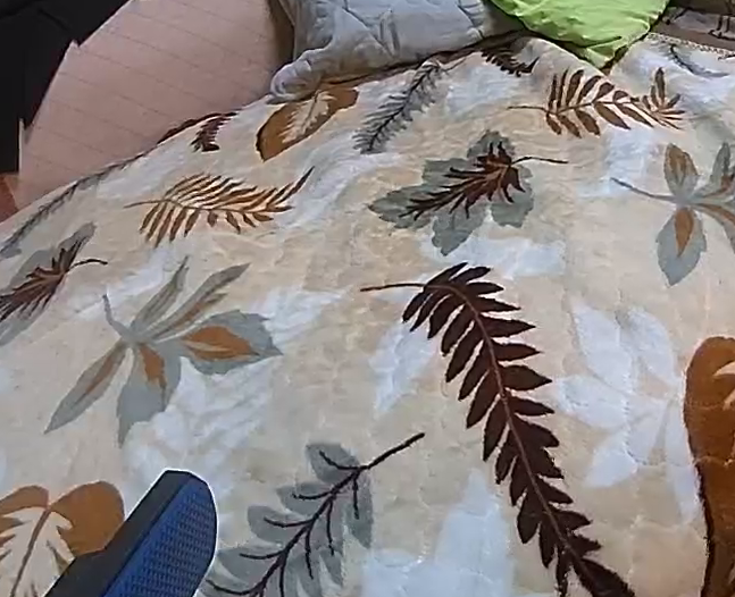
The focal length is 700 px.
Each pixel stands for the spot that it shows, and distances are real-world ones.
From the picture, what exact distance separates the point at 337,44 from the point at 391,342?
1.528 ft

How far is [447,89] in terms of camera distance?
0.677 meters

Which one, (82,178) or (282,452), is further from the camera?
(82,178)

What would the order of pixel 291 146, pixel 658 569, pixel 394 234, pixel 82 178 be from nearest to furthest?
pixel 658 569 < pixel 394 234 < pixel 291 146 < pixel 82 178

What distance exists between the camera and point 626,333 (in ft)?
1.099

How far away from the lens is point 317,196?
538 mm

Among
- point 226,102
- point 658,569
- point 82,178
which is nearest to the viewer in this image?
point 658,569

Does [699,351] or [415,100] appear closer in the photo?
[699,351]

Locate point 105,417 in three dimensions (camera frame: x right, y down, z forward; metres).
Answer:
(-0.153, 0.068, 0.380)

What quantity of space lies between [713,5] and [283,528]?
30.41 inches

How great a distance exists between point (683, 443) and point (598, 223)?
17.8 cm

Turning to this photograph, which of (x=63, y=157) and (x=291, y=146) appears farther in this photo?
(x=63, y=157)

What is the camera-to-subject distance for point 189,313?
17.51 inches

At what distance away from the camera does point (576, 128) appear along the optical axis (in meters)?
0.554

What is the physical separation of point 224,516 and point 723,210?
34.4 centimetres

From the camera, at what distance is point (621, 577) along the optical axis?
247 millimetres

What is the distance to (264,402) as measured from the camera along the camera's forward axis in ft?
1.170

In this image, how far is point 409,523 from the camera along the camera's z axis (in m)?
0.275

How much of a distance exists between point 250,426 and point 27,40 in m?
0.633

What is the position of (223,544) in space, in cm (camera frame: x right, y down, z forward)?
(-6.5, 10.5, 28.5)

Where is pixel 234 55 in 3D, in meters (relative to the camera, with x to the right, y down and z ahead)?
(-0.174, -0.298, 0.823)

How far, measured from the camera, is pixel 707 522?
261mm

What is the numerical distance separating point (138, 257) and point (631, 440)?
394mm
